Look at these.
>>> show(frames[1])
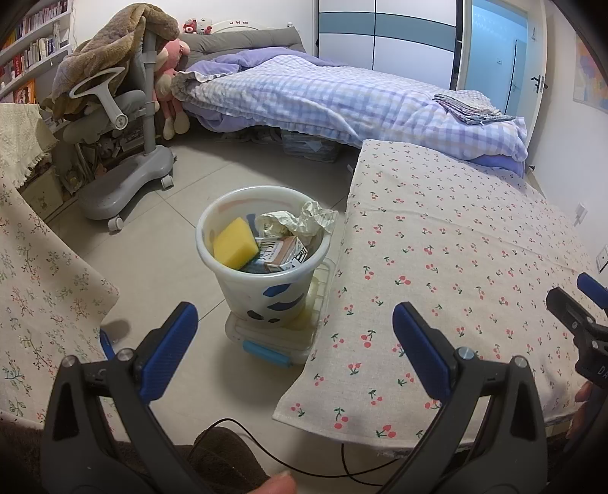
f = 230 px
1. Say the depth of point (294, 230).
Maybe 30.0 cm.
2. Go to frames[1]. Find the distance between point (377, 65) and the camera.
Estimated at 188.5 cm.
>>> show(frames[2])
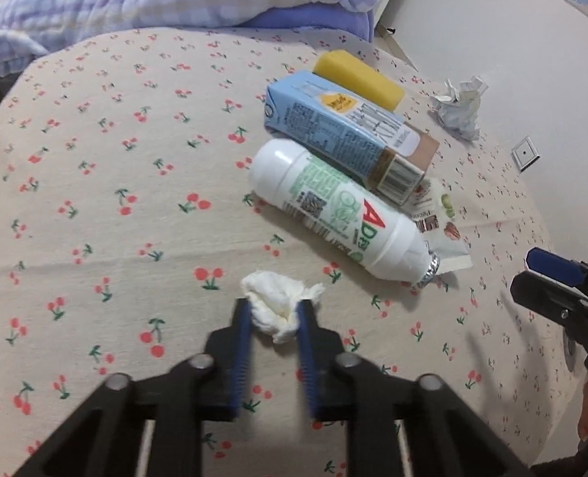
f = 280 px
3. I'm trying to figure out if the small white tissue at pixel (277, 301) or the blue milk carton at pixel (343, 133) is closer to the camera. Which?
It's the small white tissue.
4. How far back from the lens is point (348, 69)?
The depth is 21.9 cm.
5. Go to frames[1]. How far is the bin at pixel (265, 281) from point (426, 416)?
They're about 21.5 cm apart.
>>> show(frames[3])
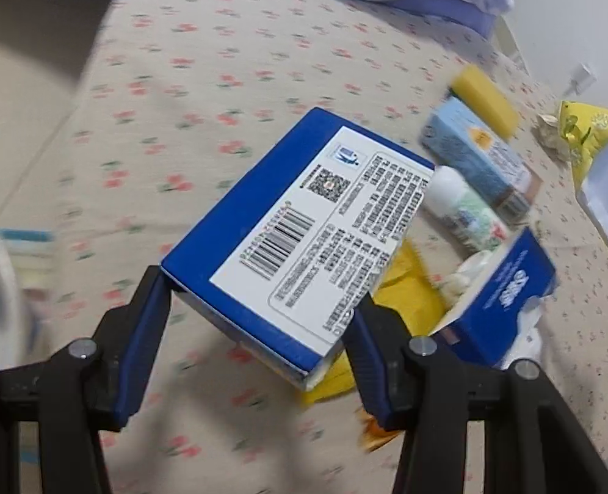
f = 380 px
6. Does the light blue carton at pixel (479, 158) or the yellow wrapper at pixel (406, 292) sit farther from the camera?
The light blue carton, it's more distant.
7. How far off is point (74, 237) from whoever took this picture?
I'd say 19.1 cm.
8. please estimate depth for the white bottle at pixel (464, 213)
I'd say 26.7 cm.
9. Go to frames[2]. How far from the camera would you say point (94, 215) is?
It's 12.4 cm away.
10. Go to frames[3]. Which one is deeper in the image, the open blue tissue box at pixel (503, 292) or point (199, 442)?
It's the open blue tissue box at pixel (503, 292).
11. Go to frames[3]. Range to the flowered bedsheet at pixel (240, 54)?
Somewhere near 27.7 cm.
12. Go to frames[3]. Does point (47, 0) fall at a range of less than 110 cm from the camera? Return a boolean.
True
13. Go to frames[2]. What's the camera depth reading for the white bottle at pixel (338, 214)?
Its depth is about 13.6 cm.
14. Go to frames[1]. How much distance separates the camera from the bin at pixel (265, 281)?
The depth is 25.6 cm.
